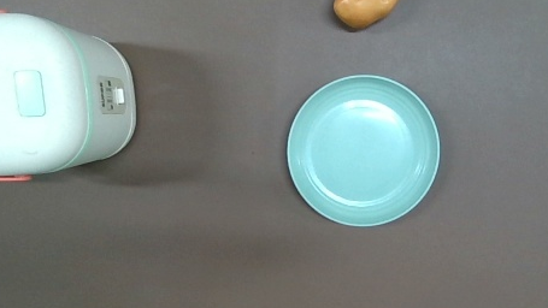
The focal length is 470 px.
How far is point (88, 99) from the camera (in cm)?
48.1
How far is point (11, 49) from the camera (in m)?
0.443
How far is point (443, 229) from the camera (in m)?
0.640
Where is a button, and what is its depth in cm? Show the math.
Pixel: (29, 93)
Edge pixels: (27, 70), (32, 117)
Size in pixels = √((32 - 27)² + (117 - 70)²) = 47 px
Actual size ≈ 4.5 cm
Depth = focal length × actual size / size in pixels = 470 × 4.5 / 47 = 45.0 cm
